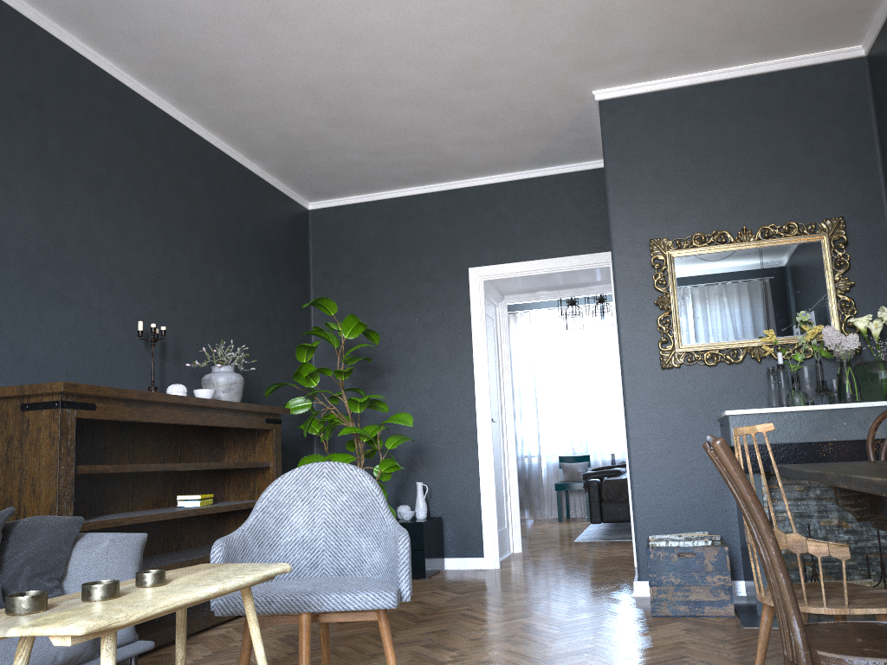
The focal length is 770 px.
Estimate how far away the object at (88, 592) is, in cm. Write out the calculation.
Endpoints: (5, 606), (165, 577)
Physical size ≈ 33.1 cm
Size in the image = √((165 − 5)² + (606 − 577)²) = 163 px
Depth = focal length × physical size / size in the image = 770 × 33.1 / 163 = 156.4 cm
